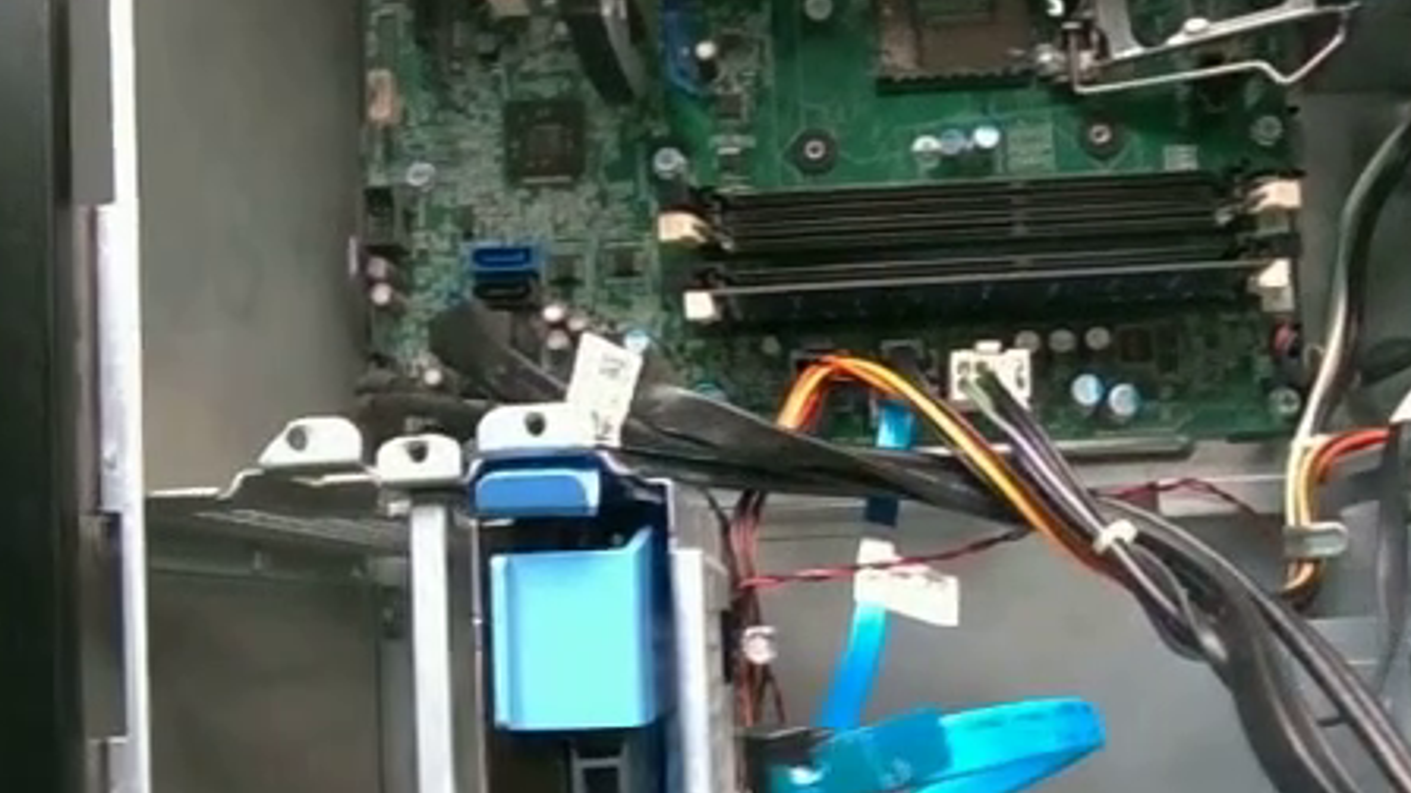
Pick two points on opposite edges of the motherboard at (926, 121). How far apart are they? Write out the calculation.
Actual size ≈ 24.2 cm
Endpoints: (366, 121), (1289, 121)
Size in pixels = 1289 - 366 = 923 px
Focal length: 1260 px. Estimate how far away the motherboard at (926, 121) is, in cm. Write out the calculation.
Distance = focal length × actual size / size in pixels = 1260 × 24.2 / 923 = 33.0 cm
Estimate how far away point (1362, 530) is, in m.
0.282
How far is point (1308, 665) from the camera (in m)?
0.243
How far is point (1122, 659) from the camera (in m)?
0.337
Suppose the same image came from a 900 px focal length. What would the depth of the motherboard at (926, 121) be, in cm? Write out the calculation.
Distance = focal length × actual size / size in pixels = 900 × 24.2 / 923 = 23.6 cm
